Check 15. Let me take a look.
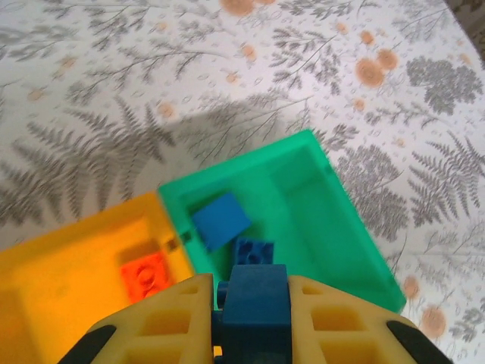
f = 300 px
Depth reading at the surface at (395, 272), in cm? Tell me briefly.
Approximately 29.6 cm.
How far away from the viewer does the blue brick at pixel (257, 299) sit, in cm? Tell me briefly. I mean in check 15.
About 7.8 cm from the camera.
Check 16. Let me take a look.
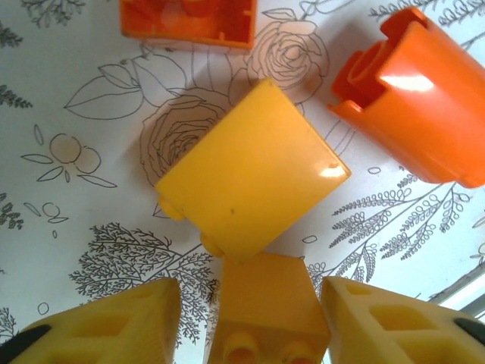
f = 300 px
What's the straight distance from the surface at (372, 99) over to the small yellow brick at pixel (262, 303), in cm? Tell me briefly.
Estimated: 6.4 cm.
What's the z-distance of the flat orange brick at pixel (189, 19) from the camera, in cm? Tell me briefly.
8.8 cm.
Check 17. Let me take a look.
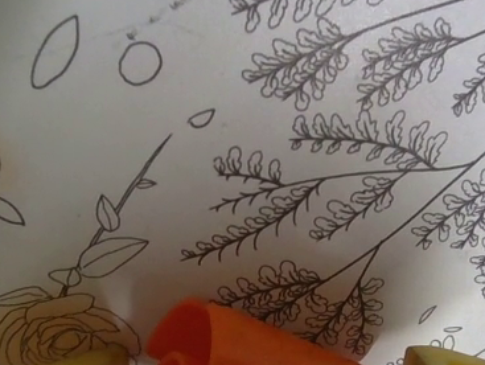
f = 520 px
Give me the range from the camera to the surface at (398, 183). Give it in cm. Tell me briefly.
Estimated at 8.6 cm.
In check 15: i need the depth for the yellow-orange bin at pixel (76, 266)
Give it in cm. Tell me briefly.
Estimated at 21.9 cm.
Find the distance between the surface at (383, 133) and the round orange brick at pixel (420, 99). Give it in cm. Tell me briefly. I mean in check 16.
I'd say 1.2 cm.
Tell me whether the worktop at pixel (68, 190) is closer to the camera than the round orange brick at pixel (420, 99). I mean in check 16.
no
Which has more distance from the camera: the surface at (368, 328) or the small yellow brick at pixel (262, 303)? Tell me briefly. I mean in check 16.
Probably the small yellow brick at pixel (262, 303).
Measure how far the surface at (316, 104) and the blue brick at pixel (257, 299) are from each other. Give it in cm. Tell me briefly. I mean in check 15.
That's roughly 28.6 cm.
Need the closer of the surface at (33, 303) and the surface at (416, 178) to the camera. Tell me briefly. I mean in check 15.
Going with the surface at (33, 303).
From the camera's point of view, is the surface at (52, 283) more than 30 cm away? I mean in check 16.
no
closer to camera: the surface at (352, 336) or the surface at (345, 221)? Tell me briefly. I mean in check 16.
The surface at (352, 336) is closest.
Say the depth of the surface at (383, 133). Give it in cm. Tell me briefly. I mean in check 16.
It's 7.6 cm away.
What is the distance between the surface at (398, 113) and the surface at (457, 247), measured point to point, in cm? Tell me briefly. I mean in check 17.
Around 3.0 cm.
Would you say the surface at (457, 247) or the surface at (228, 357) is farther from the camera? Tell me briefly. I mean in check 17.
The surface at (457, 247) is the farther one.
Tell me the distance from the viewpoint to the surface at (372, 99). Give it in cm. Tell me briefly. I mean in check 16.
Around 7.4 cm.
